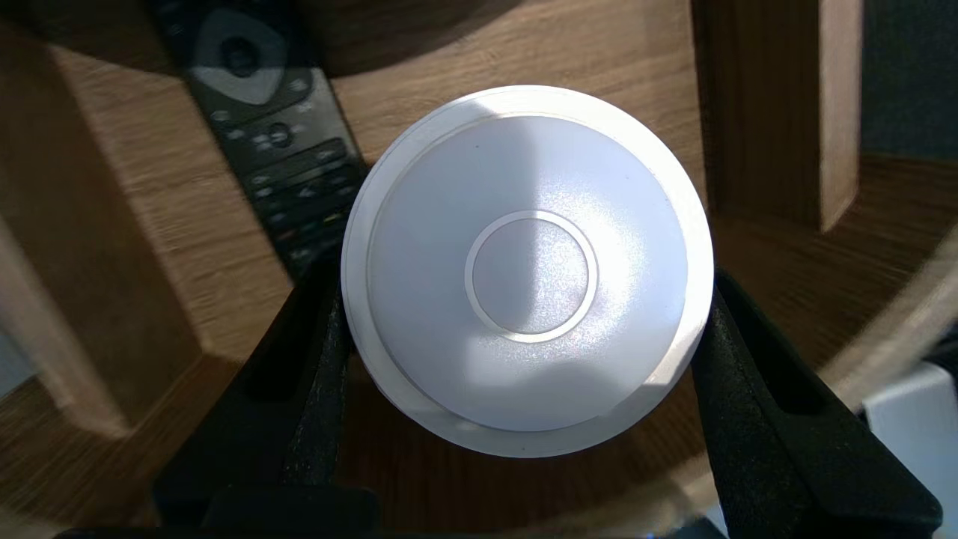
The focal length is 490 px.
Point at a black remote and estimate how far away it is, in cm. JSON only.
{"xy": [237, 40], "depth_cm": 17.8}
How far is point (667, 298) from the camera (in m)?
0.09
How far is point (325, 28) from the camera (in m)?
0.20
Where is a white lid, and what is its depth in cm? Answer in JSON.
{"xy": [527, 248], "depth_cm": 8.8}
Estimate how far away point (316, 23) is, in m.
0.20
